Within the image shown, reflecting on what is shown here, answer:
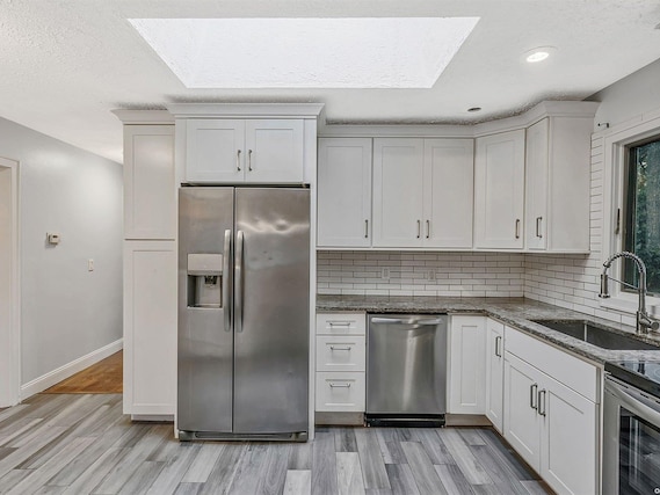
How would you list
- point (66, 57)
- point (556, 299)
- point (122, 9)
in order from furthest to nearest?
point (556, 299)
point (66, 57)
point (122, 9)

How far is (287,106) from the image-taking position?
2572mm

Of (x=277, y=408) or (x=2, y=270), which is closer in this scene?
(x=277, y=408)

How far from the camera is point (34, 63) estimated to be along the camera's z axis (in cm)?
206

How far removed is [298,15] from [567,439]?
2.40 meters

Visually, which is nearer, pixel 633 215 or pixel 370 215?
pixel 633 215

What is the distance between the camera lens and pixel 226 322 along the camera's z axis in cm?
251

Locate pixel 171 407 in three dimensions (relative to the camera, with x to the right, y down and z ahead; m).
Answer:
(-1.21, 1.22, 2.82)

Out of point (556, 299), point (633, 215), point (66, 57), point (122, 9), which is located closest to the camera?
point (122, 9)

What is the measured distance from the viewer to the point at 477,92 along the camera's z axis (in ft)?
8.08

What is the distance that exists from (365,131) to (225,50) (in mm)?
1255

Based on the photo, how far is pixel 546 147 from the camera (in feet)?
8.65

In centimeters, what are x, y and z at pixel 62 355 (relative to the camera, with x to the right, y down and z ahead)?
(-266, 107, 366)

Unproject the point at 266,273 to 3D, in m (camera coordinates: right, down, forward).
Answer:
(-0.44, 0.17, 2.54)

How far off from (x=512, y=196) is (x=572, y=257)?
62 cm

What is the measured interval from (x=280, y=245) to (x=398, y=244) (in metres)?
1.08

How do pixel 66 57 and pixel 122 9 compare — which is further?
pixel 66 57

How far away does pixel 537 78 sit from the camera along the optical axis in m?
2.27

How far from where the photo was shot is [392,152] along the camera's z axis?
122 inches

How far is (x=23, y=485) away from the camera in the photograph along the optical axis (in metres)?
2.11

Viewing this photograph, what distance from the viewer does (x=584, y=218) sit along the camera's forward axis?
103 inches

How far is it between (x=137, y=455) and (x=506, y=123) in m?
3.55

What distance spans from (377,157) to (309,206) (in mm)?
905
